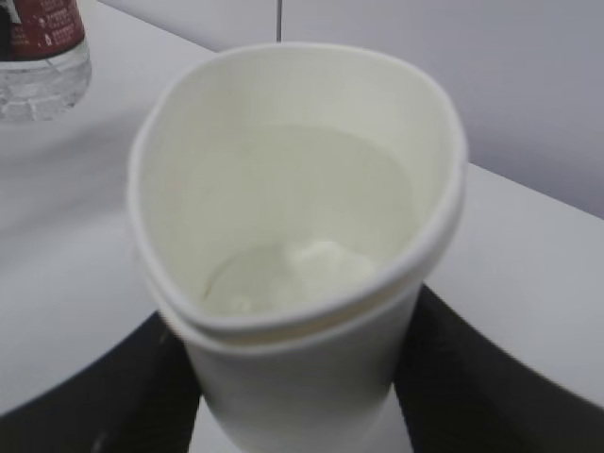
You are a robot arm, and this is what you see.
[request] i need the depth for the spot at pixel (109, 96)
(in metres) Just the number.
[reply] 0.425
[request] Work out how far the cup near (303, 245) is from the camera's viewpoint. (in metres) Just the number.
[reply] 0.141
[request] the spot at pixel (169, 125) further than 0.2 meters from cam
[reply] no
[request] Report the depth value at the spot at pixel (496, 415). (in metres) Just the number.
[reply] 0.064
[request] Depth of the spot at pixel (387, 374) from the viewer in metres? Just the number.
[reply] 0.107
